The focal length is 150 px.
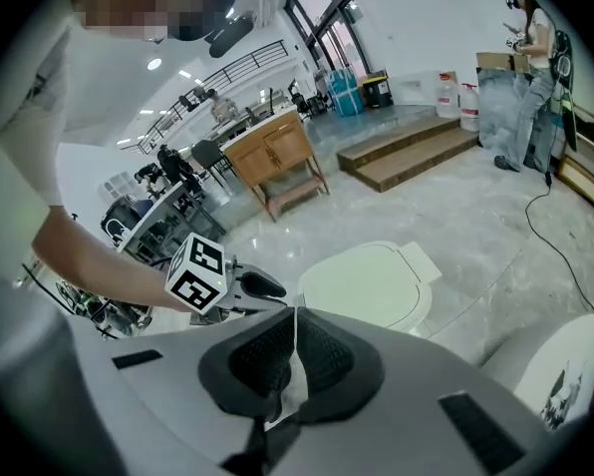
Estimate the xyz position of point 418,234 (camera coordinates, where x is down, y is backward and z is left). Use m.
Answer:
(-0.021, -0.697, -0.664)

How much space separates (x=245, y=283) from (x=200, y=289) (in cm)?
11.0

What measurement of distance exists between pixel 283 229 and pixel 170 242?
4.900 feet

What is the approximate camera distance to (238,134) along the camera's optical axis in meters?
2.303

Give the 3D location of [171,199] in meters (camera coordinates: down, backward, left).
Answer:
(-0.349, -1.121, 1.129)

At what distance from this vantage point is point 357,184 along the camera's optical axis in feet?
4.039

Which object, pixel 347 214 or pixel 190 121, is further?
pixel 190 121

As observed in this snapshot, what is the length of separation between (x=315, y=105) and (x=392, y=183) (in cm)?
578.7

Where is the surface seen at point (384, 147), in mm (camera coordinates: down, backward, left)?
(-810, -1115, -774)

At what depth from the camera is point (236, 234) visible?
1.617m

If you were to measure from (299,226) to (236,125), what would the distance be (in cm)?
209.3

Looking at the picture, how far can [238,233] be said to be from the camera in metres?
1.611

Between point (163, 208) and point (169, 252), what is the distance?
34.94 inches

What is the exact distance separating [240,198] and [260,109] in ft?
20.789

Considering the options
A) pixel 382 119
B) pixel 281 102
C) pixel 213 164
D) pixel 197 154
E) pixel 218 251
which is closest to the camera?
pixel 218 251

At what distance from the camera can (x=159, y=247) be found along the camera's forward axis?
1408mm

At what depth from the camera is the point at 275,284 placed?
29.1cm

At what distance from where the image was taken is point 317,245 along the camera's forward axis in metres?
0.986

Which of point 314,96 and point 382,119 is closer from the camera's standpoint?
point 382,119

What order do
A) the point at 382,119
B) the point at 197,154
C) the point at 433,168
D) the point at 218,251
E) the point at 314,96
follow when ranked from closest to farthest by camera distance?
the point at 218,251 < the point at 433,168 < the point at 382,119 < the point at 197,154 < the point at 314,96

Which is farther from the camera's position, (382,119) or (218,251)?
(382,119)

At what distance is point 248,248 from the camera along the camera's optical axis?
131.8 centimetres

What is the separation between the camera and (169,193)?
1.148 meters
